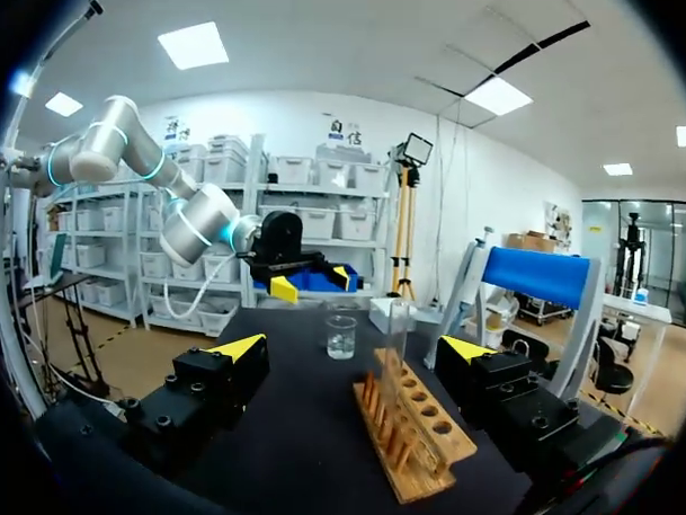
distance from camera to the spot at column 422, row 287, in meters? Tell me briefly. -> 2.69m or so.
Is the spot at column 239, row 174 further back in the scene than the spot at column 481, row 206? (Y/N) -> N.
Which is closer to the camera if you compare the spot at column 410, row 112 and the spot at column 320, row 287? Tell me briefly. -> Closer: the spot at column 320, row 287
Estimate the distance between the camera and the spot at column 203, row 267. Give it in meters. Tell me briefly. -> Close to 1.88m.
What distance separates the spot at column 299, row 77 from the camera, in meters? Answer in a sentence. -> It's 1.93m away.
